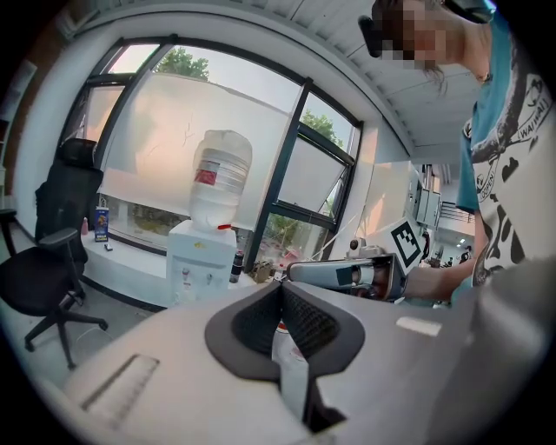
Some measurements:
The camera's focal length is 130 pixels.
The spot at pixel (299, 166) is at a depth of 126.2 cm.
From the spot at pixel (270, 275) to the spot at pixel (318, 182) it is 110.7 cm.
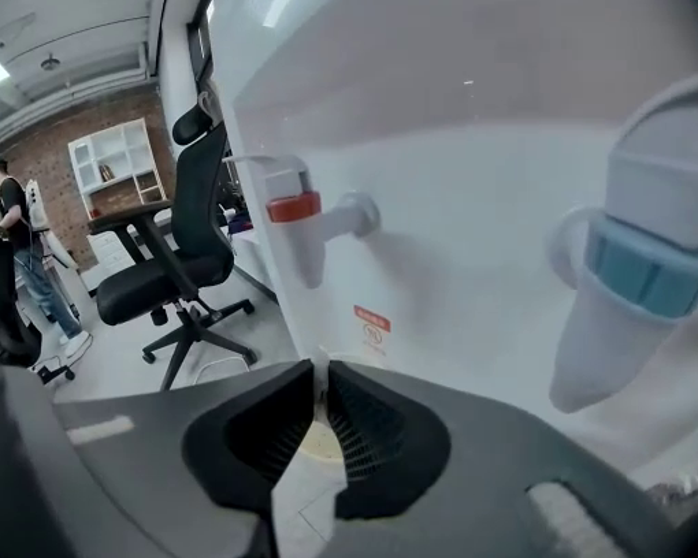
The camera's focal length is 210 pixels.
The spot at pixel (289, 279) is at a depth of 16.3 cm.
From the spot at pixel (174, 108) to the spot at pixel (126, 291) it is 219.4 cm.
